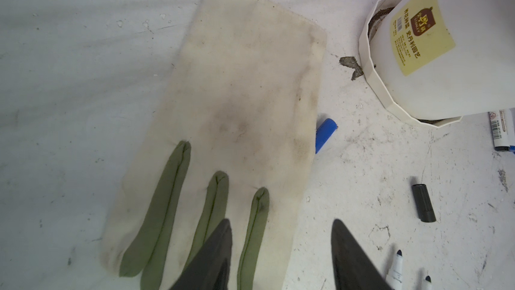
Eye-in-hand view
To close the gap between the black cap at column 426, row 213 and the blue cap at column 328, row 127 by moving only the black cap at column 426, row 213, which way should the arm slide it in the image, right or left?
left
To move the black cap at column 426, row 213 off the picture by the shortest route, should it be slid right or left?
right
